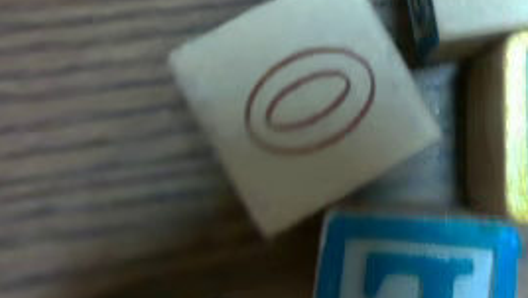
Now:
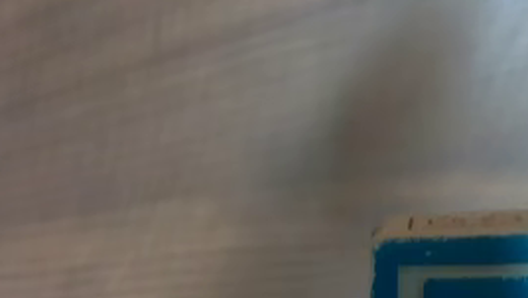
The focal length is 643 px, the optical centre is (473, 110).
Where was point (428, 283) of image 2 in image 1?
moved
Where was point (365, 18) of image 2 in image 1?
out of view
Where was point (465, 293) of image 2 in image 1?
moved
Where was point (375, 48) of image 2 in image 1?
out of view
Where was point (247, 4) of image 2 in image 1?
out of view
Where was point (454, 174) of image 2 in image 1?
out of view
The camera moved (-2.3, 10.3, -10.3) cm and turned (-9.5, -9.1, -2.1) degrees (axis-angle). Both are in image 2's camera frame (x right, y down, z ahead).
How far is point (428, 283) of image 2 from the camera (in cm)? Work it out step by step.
Same point in image 1: it moved, so can't triangulate
Estimated depth ≈ 8.2 cm
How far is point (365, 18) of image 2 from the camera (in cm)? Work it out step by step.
Same point in image 1: out of view, so can't triangulate
Estimated depth ≈ 23.5 cm
